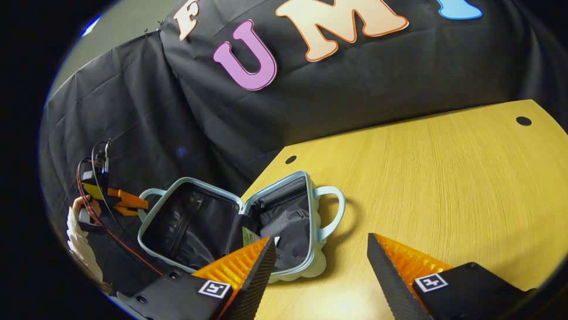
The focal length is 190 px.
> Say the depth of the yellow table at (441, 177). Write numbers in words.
Twelve inches.
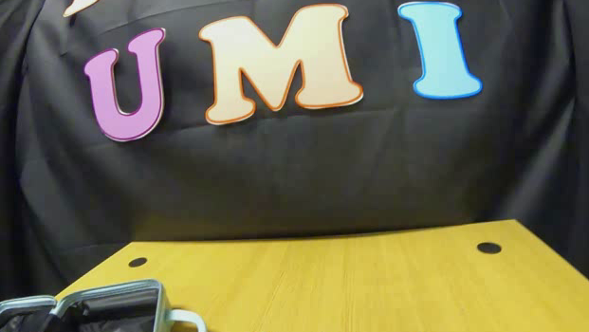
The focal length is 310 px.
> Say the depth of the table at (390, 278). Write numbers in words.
Twenty-one inches.
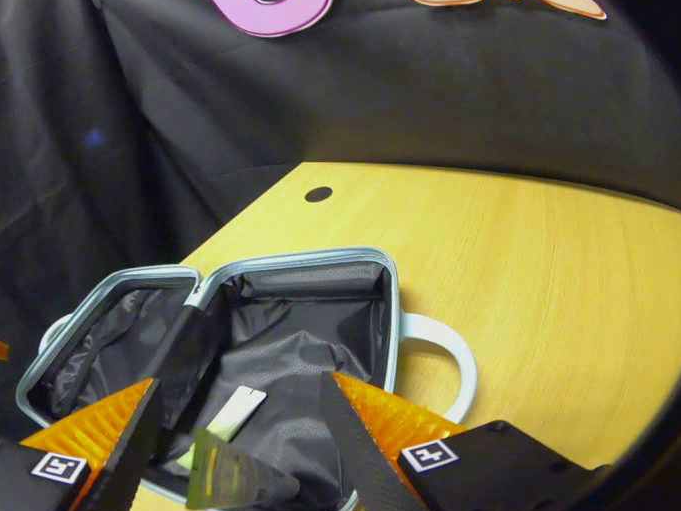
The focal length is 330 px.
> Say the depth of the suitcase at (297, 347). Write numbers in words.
Thirteen inches.
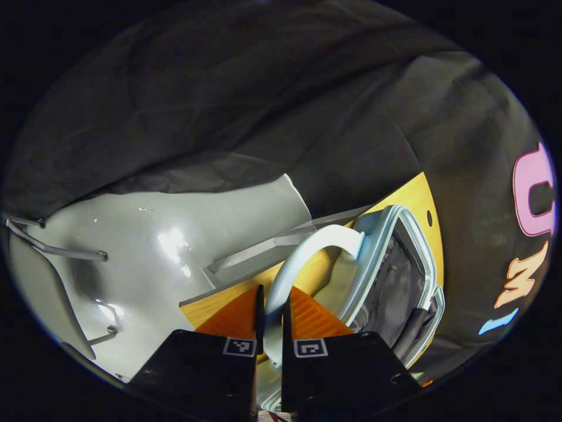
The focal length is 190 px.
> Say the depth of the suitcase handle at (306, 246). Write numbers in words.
Five inches.
